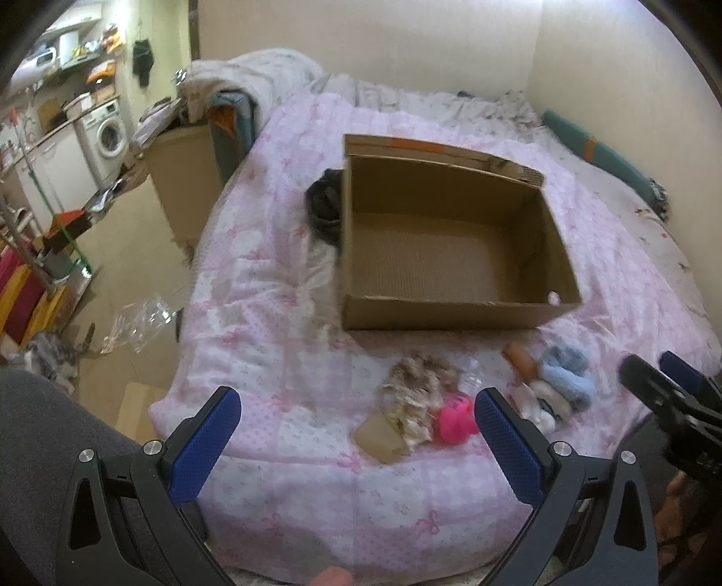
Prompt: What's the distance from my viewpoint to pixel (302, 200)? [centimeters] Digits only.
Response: 45.6

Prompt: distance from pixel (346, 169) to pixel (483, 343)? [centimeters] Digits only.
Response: 25.6

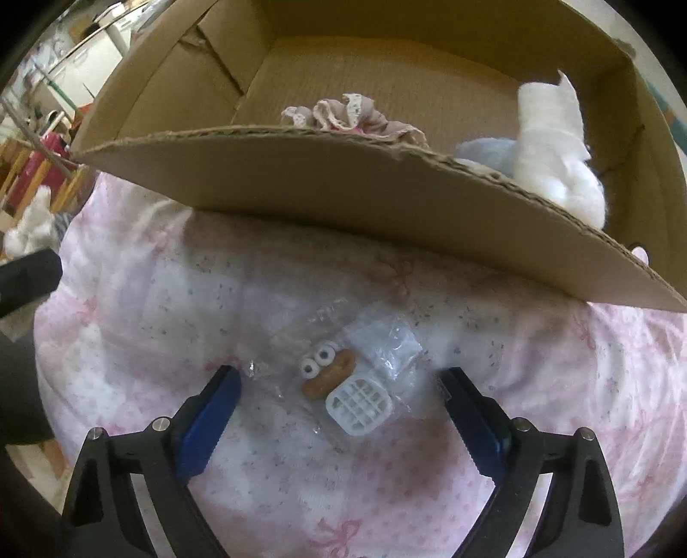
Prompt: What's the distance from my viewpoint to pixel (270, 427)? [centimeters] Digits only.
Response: 10.4

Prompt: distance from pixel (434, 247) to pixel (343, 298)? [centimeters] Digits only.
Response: 4.5

